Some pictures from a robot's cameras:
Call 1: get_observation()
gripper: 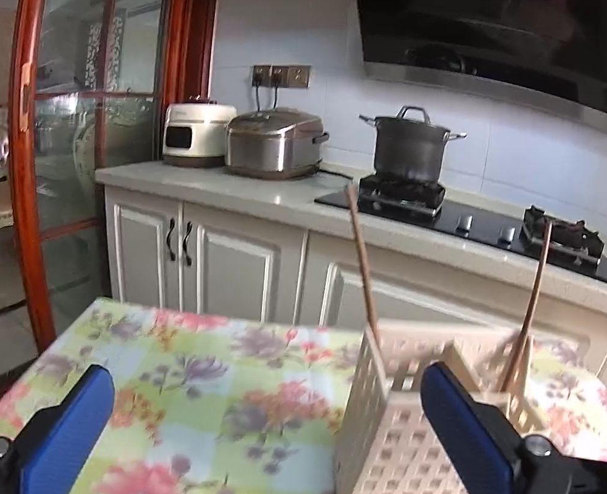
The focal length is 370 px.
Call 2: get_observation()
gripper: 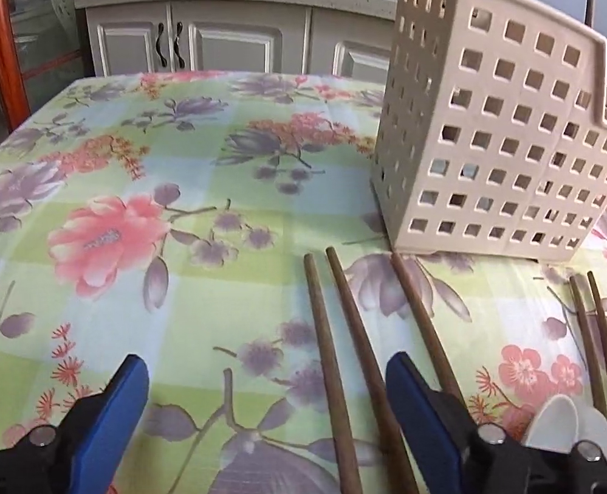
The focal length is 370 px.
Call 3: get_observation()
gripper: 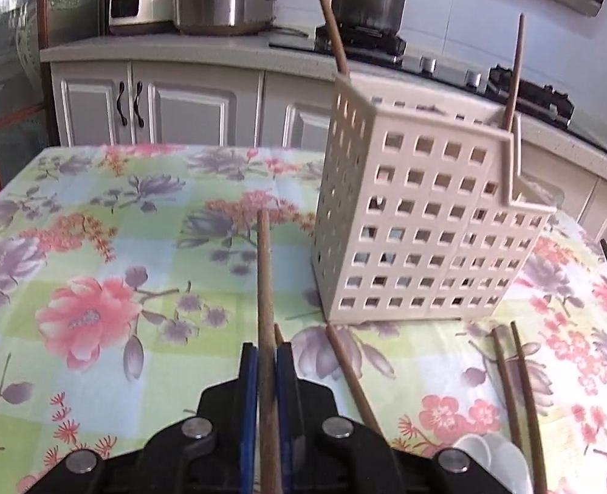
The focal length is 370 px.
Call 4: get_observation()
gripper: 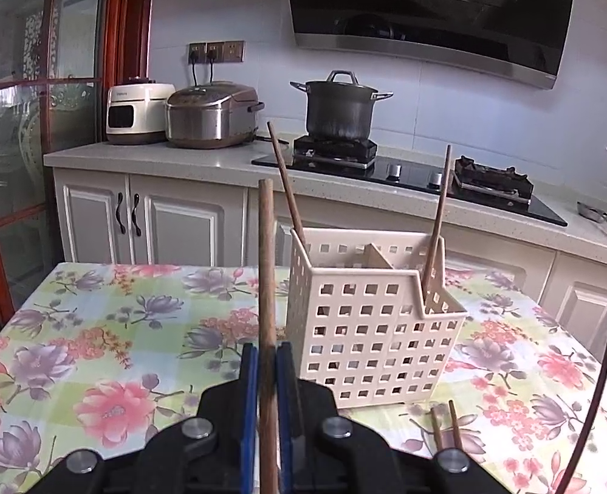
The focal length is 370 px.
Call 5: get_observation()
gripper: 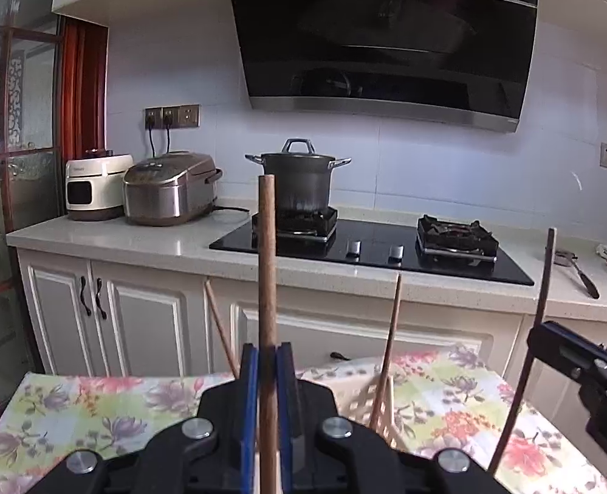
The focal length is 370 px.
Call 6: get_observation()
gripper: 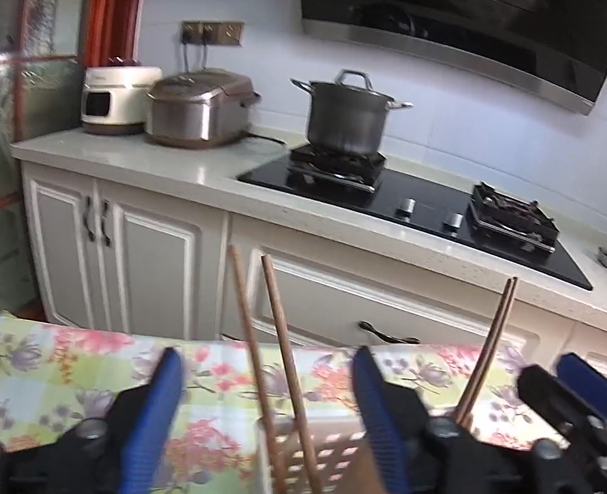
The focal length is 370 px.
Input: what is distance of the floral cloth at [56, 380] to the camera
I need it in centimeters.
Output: 33.4 cm
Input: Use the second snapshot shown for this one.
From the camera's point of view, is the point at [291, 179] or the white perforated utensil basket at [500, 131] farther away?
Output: The point at [291, 179]
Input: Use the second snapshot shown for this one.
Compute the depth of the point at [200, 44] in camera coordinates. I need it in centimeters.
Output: 80.6 cm
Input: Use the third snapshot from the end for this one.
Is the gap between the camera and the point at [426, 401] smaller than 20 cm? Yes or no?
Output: No
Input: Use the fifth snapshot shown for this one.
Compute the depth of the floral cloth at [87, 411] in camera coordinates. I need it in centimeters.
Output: 42.9 cm
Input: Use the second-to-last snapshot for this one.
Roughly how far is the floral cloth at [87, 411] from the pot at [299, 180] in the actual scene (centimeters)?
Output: 74.9 cm
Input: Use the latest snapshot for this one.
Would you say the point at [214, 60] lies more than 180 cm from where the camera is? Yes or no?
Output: No
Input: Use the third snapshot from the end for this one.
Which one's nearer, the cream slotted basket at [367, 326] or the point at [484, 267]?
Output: The cream slotted basket at [367, 326]
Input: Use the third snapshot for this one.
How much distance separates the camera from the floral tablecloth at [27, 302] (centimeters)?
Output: 21.8 cm
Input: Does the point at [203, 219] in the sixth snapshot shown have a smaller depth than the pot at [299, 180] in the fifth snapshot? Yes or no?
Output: Yes
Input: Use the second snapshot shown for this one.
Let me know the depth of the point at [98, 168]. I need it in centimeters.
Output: 24.9 cm
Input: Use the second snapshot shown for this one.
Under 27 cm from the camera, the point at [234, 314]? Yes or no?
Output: Yes
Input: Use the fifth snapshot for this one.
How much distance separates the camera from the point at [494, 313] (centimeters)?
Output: 74.4 cm
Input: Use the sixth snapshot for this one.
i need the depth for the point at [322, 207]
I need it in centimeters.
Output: 70.5 cm
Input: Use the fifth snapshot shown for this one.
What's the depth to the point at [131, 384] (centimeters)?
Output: 50.7 cm
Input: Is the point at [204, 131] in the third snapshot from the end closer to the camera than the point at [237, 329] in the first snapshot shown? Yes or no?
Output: No
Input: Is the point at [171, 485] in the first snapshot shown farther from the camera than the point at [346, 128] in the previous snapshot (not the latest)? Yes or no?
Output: No
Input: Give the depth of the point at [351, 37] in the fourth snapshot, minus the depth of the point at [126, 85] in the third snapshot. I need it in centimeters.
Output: 25.3 cm
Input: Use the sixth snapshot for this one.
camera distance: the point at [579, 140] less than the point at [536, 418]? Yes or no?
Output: No
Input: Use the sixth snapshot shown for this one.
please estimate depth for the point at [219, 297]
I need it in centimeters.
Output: 84.4 cm
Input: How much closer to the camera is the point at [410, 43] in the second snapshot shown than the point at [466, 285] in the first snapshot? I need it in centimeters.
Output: 54.1 cm
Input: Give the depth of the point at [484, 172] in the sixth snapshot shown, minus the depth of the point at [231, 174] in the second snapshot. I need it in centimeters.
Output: 83.5 cm
